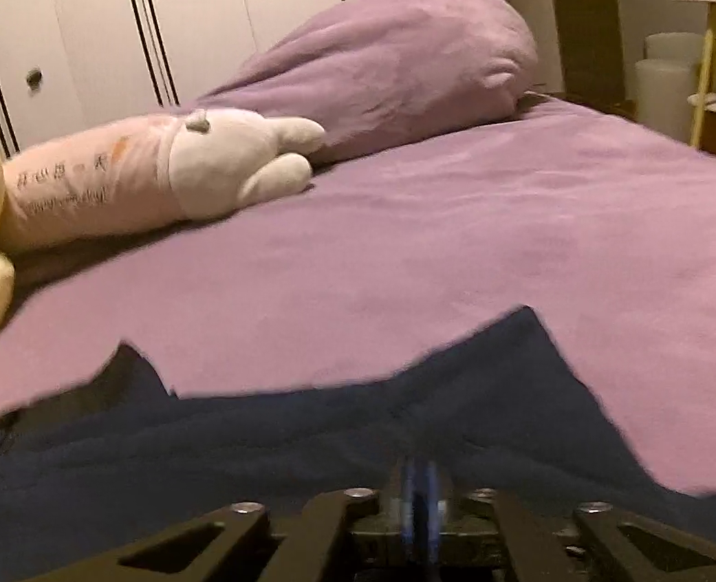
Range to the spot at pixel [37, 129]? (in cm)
approx. 190.2 cm
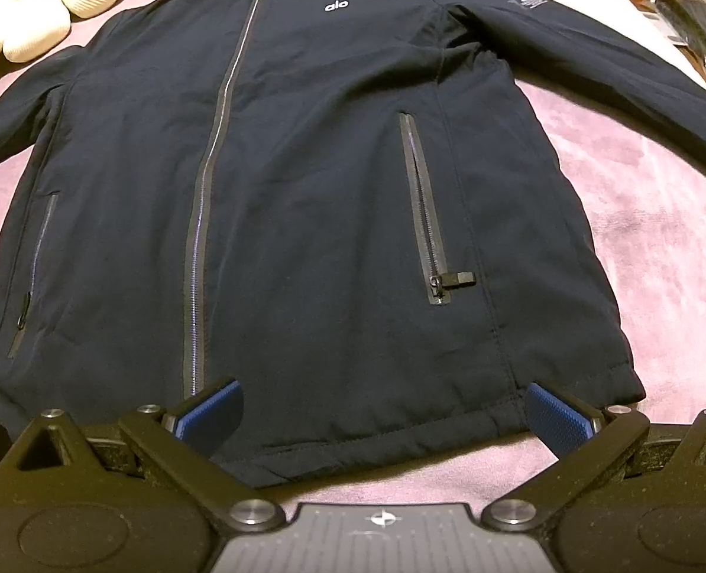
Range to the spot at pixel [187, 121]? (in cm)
approx. 37.9 cm
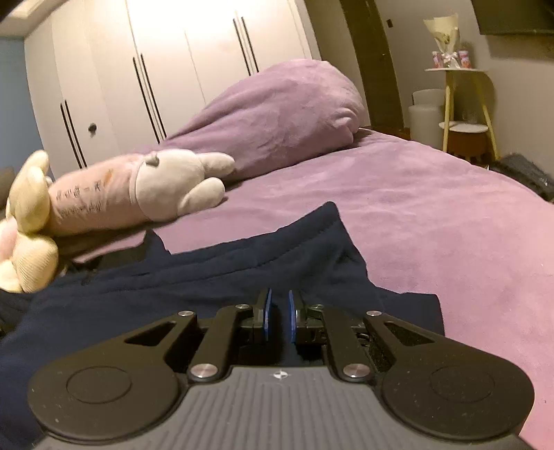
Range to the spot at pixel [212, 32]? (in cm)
approx. 141.1 cm
